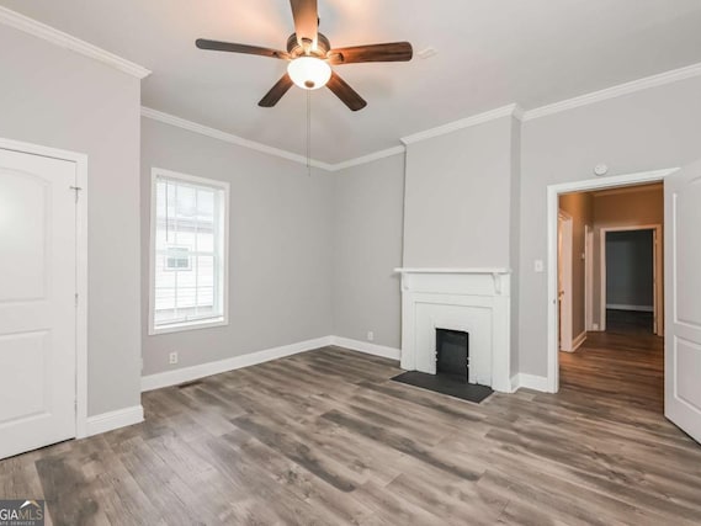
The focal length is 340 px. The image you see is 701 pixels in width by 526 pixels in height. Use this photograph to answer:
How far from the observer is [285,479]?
2.11 meters

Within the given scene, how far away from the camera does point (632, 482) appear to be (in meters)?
2.00

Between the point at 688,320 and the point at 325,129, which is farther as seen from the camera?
the point at 325,129

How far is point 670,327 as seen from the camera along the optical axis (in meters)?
2.76

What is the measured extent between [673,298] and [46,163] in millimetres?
4963

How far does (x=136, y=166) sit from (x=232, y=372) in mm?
2538

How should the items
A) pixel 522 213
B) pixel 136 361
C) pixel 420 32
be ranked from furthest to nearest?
pixel 522 213 → pixel 136 361 → pixel 420 32

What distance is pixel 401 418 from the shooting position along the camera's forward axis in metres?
2.93

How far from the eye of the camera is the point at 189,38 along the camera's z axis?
255cm

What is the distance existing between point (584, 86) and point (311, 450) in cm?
390

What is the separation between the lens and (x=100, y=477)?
2152 millimetres

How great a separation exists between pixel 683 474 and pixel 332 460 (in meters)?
2.22

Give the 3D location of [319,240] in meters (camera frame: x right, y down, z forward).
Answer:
(-0.48, -0.36, 5.46)

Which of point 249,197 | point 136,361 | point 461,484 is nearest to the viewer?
point 461,484

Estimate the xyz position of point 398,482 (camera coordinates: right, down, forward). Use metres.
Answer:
(0.30, 1.33, 2.06)

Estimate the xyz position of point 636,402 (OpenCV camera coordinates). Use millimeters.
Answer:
(2745, 1333, 3172)

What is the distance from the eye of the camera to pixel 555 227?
3.51 metres

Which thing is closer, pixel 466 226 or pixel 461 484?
pixel 461 484

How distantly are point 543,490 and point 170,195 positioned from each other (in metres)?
4.28

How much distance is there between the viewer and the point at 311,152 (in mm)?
4967

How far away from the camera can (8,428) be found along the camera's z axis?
93.5 inches

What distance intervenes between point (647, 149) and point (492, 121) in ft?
4.59

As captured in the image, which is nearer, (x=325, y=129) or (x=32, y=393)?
(x=32, y=393)
